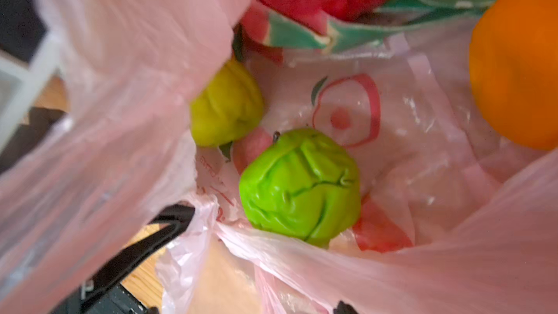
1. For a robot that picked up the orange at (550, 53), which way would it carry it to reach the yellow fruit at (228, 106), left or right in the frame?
Left.
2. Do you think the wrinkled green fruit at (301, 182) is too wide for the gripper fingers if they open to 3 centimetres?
Yes.
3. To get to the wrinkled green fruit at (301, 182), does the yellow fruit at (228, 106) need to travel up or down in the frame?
Down.
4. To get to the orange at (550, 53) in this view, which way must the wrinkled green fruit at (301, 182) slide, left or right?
Right.
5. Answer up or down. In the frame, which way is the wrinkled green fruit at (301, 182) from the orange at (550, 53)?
Down.
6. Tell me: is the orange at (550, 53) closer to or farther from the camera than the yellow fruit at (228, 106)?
Closer.
